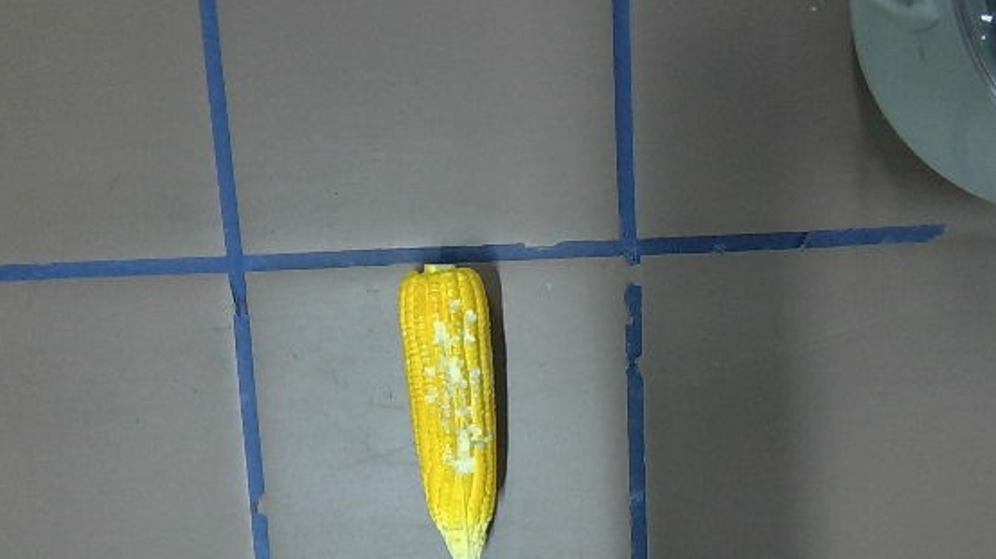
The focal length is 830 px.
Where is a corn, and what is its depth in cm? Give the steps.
Pixel: (444, 328)
Edges: (412, 420), (492, 412)
Size in the image = √((492 - 412)² + (420 - 412)²) = 80 px
True size ≈ 4.6 cm
Distance from the camera = focal length × true size / size in the image = 830 × 4.6 / 80 = 47.7 cm
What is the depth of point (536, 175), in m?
0.489
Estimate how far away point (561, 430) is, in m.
0.512
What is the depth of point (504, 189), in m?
0.491
